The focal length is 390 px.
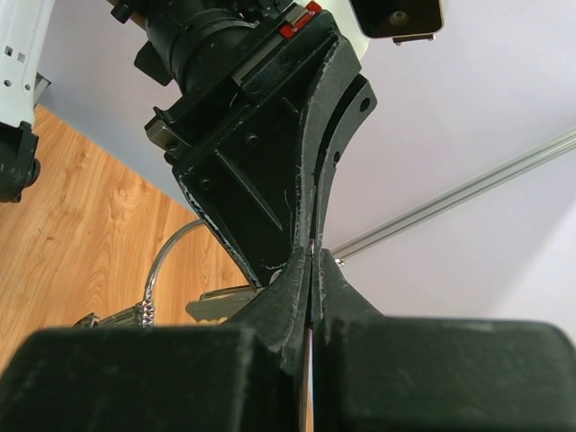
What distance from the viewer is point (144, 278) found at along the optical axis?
627 millimetres

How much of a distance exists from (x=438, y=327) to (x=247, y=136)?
0.500 ft

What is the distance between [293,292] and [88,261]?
1.754ft

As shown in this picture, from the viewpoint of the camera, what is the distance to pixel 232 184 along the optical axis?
0.177 meters

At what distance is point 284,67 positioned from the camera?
168 mm

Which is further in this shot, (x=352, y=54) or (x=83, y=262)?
(x=83, y=262)

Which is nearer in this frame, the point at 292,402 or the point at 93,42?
the point at 292,402

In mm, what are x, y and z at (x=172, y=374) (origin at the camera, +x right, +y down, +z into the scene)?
(-10, 13, 33)

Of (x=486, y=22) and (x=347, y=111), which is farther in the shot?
(x=486, y=22)

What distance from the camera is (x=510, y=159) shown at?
2.844ft

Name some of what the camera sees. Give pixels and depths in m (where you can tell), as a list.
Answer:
- silvery key (220, 304): 0.170 m
- keyring (162, 261)

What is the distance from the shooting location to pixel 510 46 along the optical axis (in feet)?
2.201

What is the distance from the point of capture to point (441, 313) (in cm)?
81.7

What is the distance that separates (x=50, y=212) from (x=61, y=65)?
0.843 feet

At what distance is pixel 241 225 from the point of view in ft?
0.563

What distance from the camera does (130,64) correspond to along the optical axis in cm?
64.0

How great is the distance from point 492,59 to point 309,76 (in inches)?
26.57

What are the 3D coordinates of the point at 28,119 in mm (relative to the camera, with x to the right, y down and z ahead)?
(-247, -92, 380)
